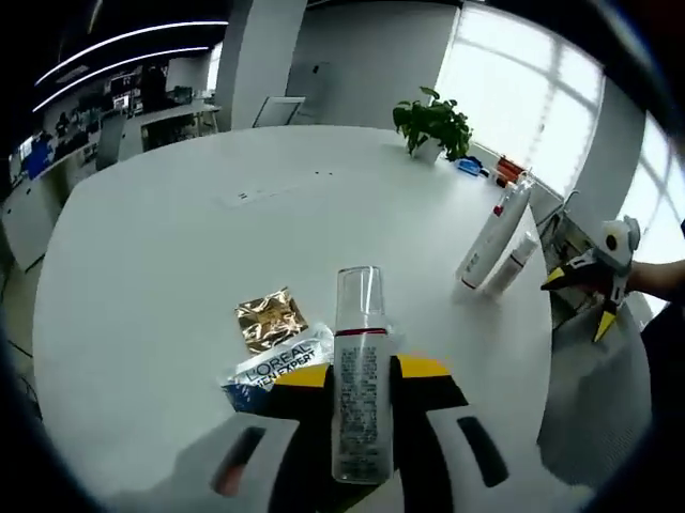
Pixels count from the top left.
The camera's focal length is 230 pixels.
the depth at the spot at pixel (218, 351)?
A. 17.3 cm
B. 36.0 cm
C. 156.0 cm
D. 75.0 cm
A
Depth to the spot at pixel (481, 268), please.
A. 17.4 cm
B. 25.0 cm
B
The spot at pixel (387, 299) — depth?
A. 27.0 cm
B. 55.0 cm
A
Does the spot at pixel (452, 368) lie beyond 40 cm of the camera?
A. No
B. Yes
A
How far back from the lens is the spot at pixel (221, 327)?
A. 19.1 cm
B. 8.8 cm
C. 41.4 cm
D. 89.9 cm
A
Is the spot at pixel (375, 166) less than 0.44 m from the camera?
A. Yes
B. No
B
